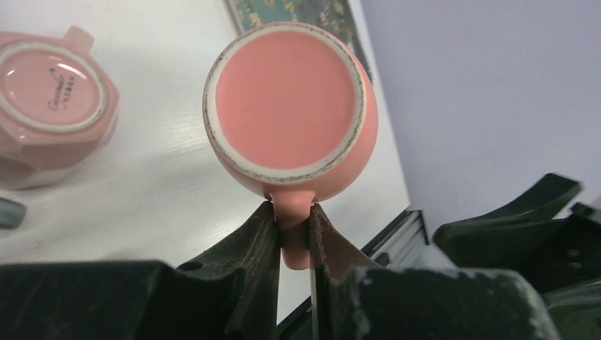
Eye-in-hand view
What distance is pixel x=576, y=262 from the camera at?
191 millimeters
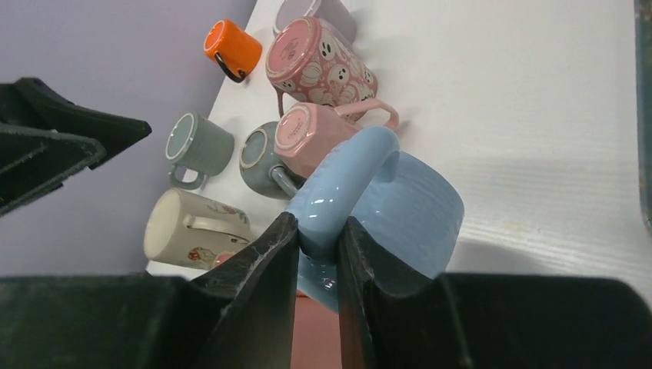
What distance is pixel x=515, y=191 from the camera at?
274 millimeters
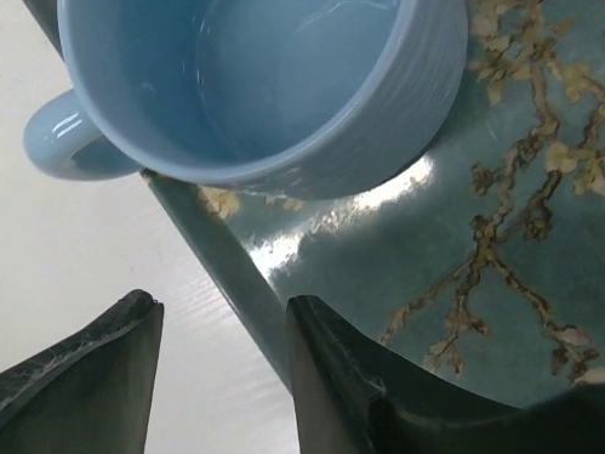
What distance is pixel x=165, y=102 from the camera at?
164 millimeters
